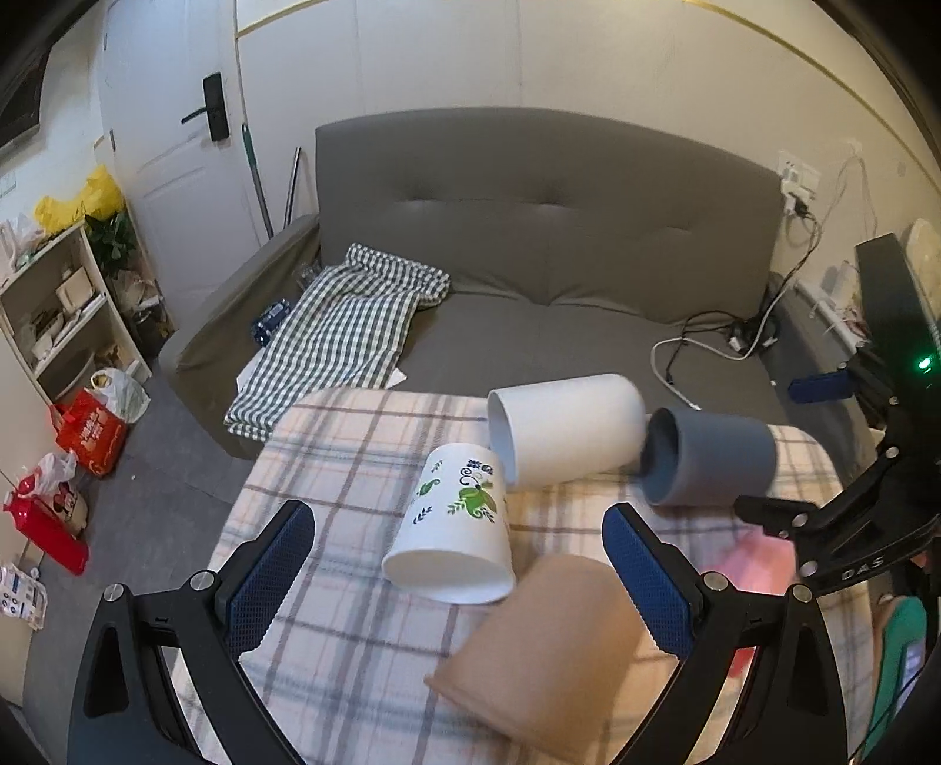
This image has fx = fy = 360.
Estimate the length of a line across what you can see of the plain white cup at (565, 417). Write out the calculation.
Real span ≈ 6.6 cm
Endpoints: (560, 380), (575, 478)
Span in the image = √((575 − 560)² + (478 − 380)²) = 99 px
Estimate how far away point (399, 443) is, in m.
0.28
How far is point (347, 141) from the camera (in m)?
0.66
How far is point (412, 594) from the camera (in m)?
0.20
